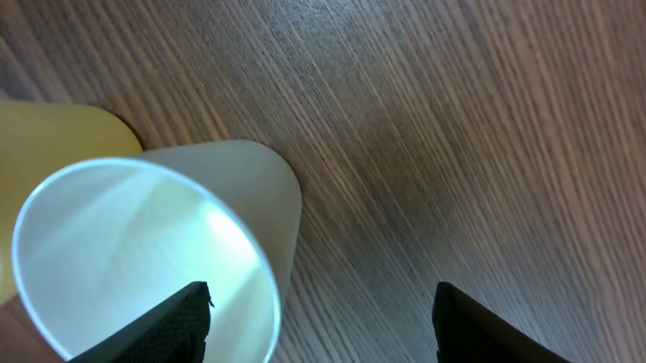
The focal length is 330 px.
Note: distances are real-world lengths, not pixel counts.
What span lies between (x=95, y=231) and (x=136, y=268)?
0.024 metres

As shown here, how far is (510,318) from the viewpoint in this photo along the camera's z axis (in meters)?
0.169

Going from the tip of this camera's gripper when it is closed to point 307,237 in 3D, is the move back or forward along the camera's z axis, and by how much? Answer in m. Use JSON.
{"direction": "forward", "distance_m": 0.075}

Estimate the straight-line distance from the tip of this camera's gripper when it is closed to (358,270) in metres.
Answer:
0.080

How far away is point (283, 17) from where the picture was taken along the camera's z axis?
141mm

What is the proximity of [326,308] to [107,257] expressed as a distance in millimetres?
110

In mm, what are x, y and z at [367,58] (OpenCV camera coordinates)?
(19, -54, 142)

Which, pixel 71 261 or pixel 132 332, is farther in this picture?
pixel 71 261

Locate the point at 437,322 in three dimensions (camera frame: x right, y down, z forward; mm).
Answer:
(33, 40, 94)

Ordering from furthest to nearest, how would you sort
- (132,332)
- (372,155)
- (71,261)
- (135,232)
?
(372,155)
(135,232)
(71,261)
(132,332)

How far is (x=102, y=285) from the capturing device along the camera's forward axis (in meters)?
0.117

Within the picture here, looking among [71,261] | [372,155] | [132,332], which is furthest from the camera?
[372,155]

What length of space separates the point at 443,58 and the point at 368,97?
3.5cm

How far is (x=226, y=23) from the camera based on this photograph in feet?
0.476

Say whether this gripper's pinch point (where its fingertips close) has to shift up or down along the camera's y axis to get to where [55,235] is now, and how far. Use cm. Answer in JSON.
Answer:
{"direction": "up", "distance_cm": 1.7}

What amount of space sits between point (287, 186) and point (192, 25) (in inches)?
3.35

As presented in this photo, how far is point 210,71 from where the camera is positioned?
5.98 inches

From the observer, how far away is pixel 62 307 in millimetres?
105

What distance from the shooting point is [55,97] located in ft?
0.545

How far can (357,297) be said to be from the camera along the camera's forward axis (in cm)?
17.7

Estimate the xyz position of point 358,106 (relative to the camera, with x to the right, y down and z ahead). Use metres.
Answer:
(0.016, -0.035, 0.148)

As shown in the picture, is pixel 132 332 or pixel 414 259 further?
pixel 414 259

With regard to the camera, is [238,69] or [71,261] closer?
[71,261]

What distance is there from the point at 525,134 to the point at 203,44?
0.149 metres

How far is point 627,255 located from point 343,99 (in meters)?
0.151

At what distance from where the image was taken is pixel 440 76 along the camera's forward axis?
140 millimetres

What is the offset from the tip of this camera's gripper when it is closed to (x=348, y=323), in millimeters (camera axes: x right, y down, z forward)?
(15, 45, 87)
